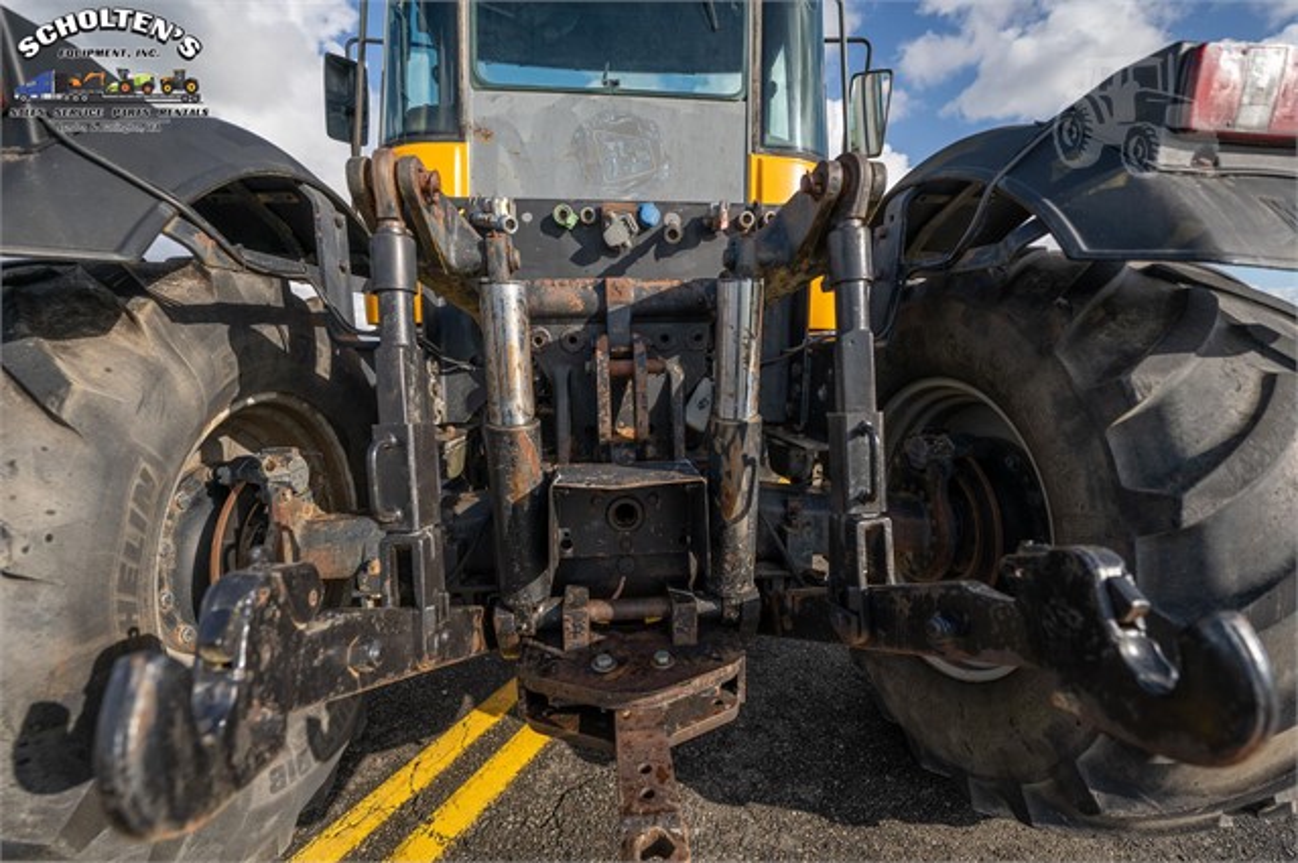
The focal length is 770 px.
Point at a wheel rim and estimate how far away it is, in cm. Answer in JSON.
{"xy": [974, 492], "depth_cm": 194.9}
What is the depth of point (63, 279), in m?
1.543
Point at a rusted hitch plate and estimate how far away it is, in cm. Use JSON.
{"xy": [632, 685], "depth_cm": 157.7}
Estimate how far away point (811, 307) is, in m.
2.603
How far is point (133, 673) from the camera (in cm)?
100.4
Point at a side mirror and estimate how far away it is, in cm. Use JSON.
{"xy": [344, 98], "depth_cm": 297.2}
